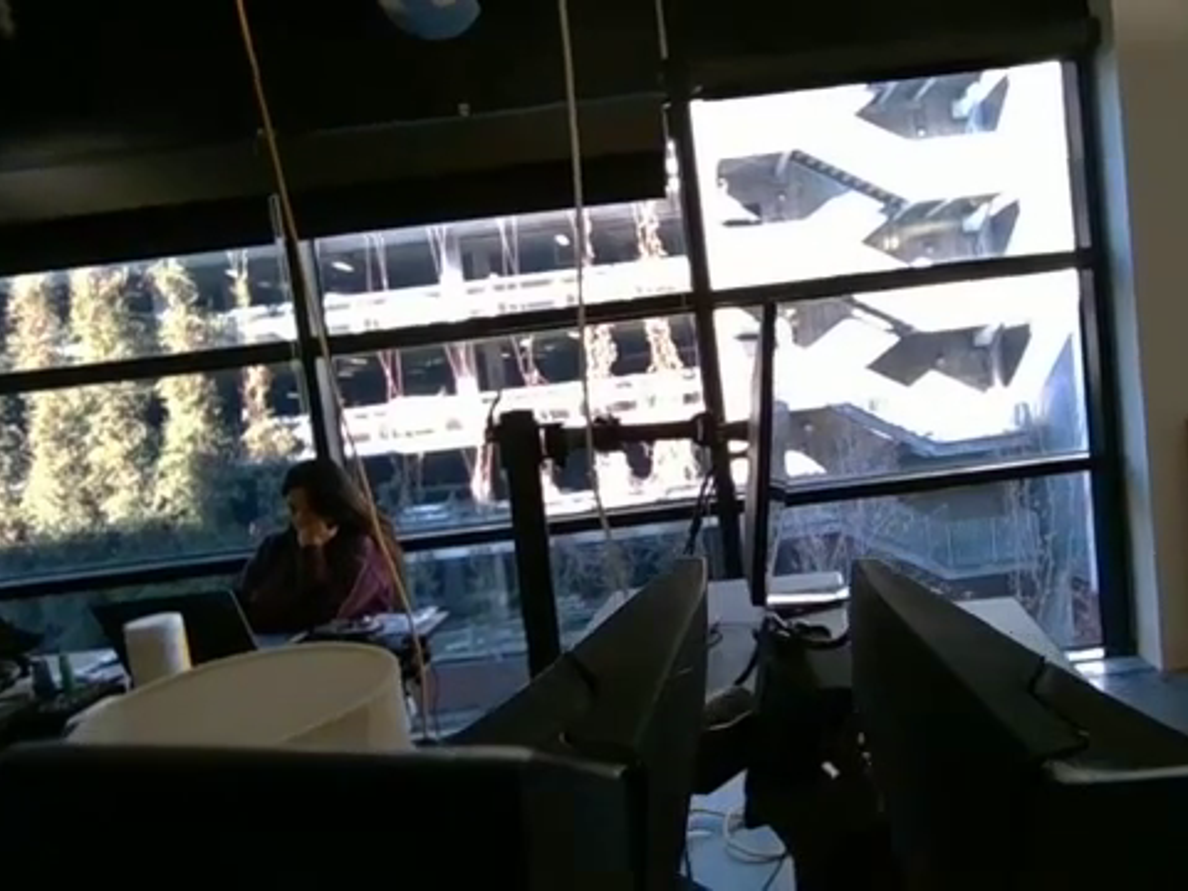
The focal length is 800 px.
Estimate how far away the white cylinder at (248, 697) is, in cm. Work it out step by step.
Physical span: about 15.5 cm
Opposite edges: (117, 697), (402, 697)
Span in pixels = 402 - 117 = 285 px
Depth = focal length * physical span / span in pixels = 800 * 15.5 / 285 = 43.5 cm
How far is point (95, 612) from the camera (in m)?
2.009
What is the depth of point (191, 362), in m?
3.162
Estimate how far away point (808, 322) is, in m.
3.357
